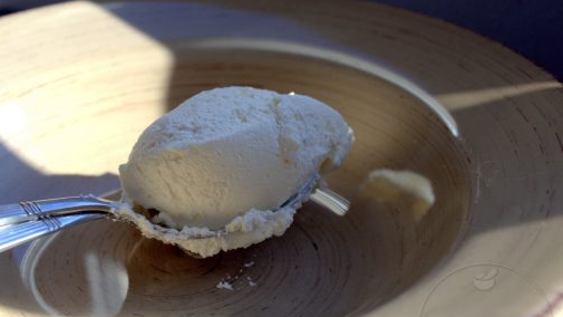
**Question:** Planning a pinch grasp on the ice cream scoop at (233, 163): how wide is it?
a) 150 millimetres
b) 45 millimetres
c) 82 millimetres
**Answer:** b) 45 millimetres

**Question:** What would the ice cream scoop at (233, 163) measure tip to tip?
a) 67 millimetres
b) 16 millimetres
c) 33 millimetres
d) 137 millimetres
**Answer:** a) 67 millimetres

**Question:** Distance of the ice cream scoop at (233, 163) from the lens?
a) 579 millimetres
b) 341 millimetres
**Answer:** b) 341 millimetres

